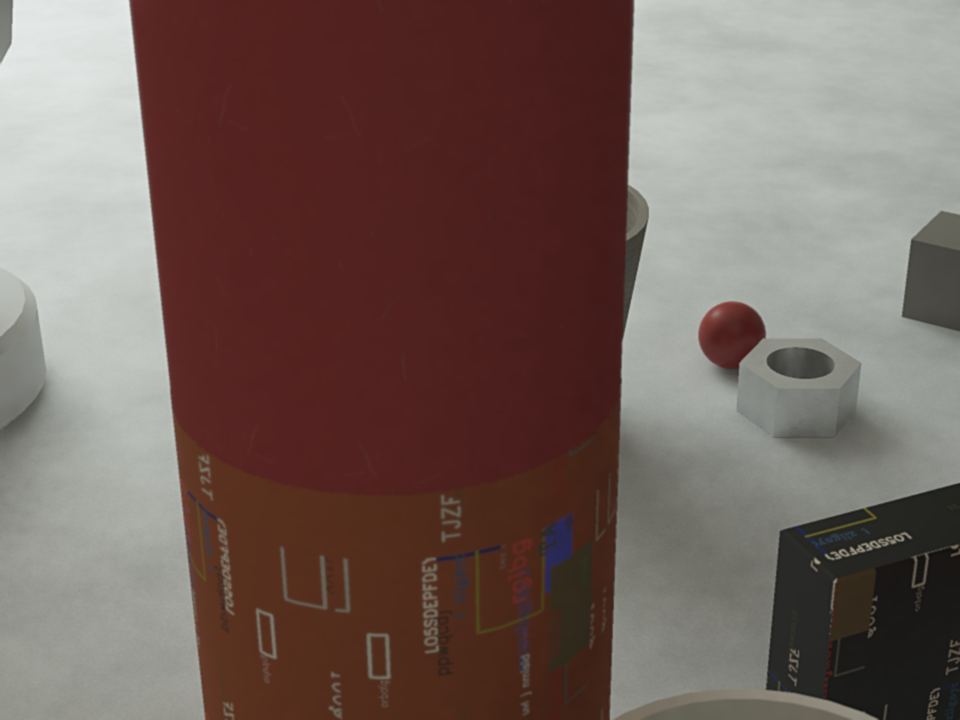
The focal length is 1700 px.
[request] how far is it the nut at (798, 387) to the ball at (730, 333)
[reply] 4.8 cm
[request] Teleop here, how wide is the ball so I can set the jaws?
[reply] 2.3 cm
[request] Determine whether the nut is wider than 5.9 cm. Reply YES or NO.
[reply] NO
